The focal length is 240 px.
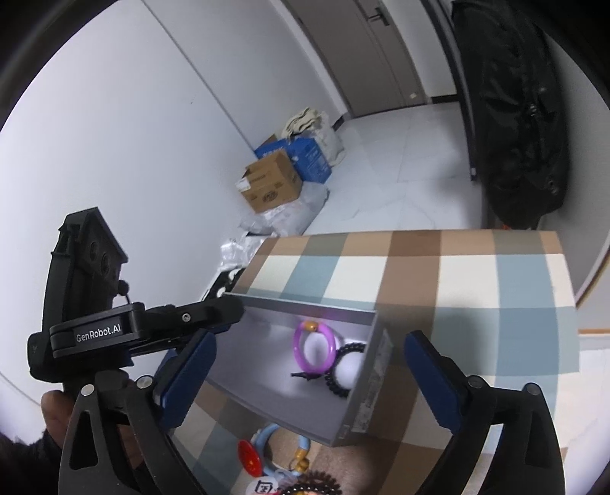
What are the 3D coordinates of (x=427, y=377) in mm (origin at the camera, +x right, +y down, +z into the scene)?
(47, 45, 79)

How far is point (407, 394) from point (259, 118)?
5.123 feet

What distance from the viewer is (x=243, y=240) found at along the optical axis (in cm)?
112.2

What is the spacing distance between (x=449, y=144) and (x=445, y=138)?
96 millimetres

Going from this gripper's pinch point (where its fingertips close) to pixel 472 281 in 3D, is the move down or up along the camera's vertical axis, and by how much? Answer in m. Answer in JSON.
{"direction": "up", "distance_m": 0.020}

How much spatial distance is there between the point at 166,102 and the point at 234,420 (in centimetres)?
124.8

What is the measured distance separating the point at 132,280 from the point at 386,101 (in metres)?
2.465

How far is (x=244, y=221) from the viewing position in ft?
3.928

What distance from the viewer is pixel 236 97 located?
1.092 meters

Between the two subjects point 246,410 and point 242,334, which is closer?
point 246,410

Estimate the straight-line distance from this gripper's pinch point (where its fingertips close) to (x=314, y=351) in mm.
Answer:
108

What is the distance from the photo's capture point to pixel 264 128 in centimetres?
129.9

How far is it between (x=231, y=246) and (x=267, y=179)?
0.364 metres

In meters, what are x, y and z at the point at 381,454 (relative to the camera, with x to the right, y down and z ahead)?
(0.054, 0.146, 0.131)

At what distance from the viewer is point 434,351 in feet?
0.273

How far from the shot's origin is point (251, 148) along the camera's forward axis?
1233 mm

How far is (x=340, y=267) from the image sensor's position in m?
0.288

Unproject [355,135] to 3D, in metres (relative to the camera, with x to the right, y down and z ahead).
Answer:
(0.369, -1.082, 1.737)

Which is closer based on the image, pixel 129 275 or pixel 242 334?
pixel 242 334

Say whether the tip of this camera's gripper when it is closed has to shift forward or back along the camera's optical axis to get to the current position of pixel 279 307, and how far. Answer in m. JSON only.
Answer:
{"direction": "forward", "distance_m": 0.090}

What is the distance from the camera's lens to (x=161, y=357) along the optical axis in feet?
2.751

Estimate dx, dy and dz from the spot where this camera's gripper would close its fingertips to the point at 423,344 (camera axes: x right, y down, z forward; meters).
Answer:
(0.047, -0.002, -0.040)

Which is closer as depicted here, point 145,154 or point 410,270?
point 410,270

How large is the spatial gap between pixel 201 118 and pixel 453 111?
1849mm

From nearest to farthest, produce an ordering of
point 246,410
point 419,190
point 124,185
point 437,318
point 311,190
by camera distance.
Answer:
point 437,318
point 246,410
point 124,185
point 419,190
point 311,190

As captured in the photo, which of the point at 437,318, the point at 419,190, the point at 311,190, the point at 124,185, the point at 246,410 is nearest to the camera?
the point at 437,318

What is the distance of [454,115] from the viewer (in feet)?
4.280
